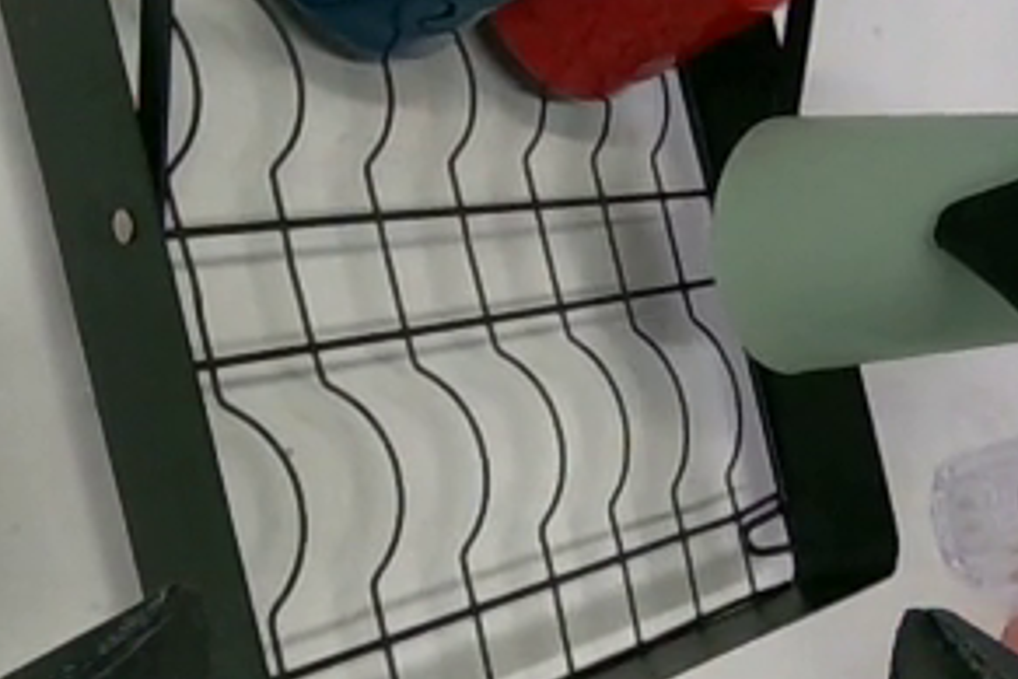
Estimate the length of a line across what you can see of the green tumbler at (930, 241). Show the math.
Physical size ≈ 7.2 cm
Opposite edges: (930, 117), (930, 351)
Size in the image = 351 - 117 = 234 px
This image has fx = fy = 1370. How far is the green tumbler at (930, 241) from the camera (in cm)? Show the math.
Distance = focal length * physical size / size in the image = 1370 * 7.2 / 234 = 42.2 cm
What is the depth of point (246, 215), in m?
0.422
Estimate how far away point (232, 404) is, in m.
0.409
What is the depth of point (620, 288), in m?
0.513
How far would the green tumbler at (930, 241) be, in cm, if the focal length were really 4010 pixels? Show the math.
Distance = focal length * physical size / size in the image = 4010 * 7.2 / 234 = 123.4 cm
